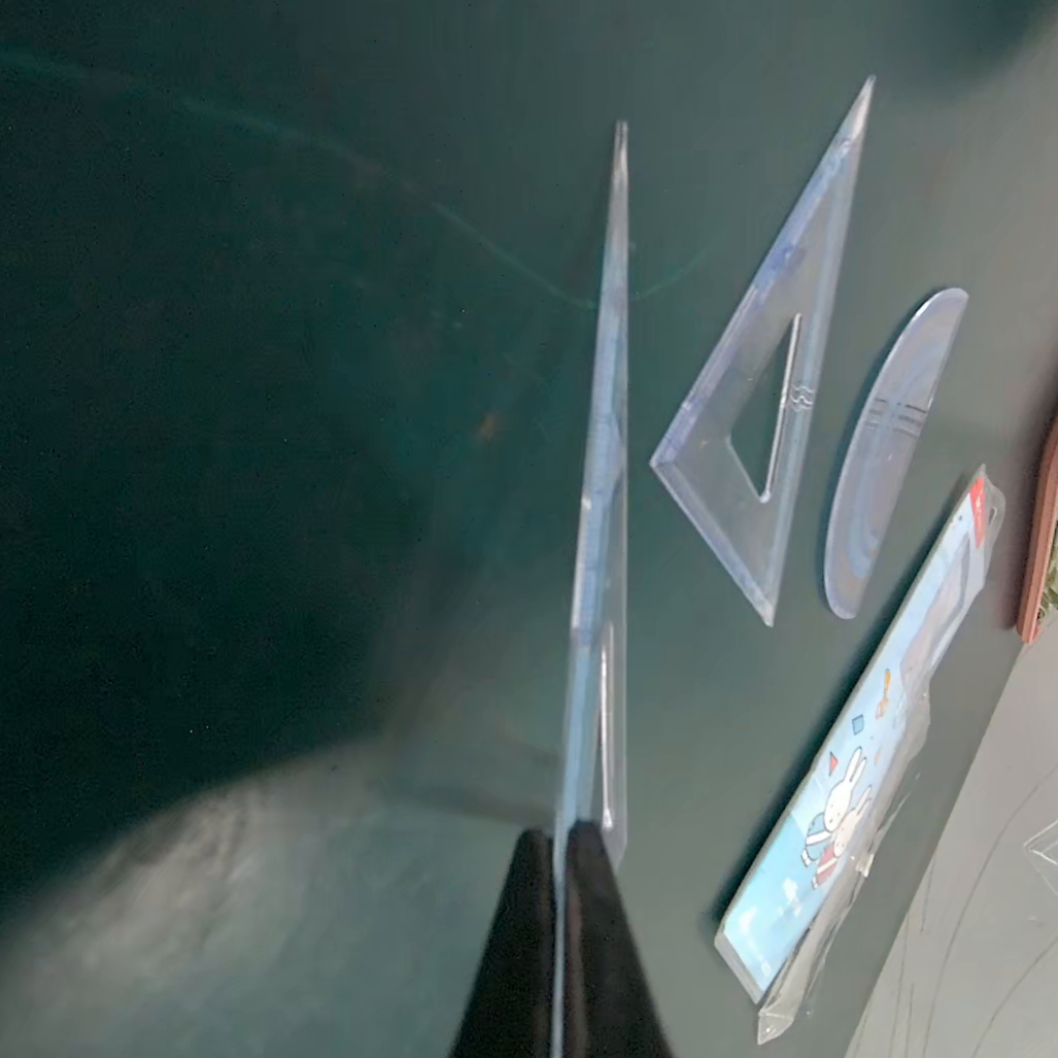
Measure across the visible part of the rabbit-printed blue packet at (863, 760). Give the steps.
Actual size ≈ 24.2 cm
Edge pixels: (747, 988), (999, 496)
Apparent size = √((999 - 747)² + (988 - 496)²) = 553 px
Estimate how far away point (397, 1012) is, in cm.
11.8
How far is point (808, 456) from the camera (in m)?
0.172
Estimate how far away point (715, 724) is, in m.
0.181
